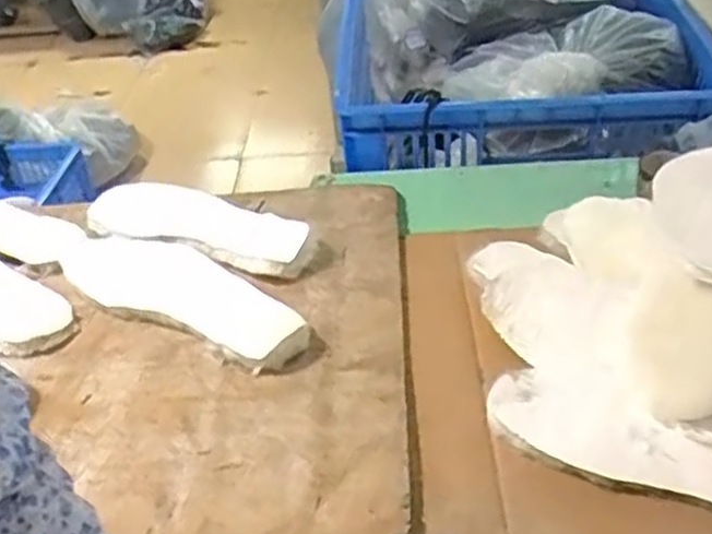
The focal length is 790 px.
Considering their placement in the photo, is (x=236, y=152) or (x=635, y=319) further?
(x=236, y=152)

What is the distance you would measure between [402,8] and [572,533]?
93.1 cm

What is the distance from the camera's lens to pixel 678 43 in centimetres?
98.2

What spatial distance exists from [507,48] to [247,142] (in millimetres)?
1610

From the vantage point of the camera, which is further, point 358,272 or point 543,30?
point 543,30

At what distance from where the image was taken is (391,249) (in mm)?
769

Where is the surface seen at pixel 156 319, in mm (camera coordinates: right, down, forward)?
(-173, 46, 699)

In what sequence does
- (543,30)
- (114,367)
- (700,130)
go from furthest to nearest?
(543,30) > (700,130) > (114,367)

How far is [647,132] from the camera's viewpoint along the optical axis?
2.981ft

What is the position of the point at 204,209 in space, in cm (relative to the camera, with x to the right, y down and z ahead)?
(-15.5, -5.9, 82.1)

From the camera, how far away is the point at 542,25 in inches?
45.02

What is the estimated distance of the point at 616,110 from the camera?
88.7cm

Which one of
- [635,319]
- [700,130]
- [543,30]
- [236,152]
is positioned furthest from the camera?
[236,152]

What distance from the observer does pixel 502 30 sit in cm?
114.8

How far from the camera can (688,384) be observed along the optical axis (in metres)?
0.54

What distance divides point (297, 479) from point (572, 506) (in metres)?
0.19

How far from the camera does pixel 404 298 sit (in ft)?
2.31

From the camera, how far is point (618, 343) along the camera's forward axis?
59.5cm

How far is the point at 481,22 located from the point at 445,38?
58 millimetres

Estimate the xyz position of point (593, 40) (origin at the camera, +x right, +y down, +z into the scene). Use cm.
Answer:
(31.6, -30.1, 103.9)

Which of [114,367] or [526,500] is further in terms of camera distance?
[114,367]

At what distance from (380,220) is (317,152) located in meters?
1.74

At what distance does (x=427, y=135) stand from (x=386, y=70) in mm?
402
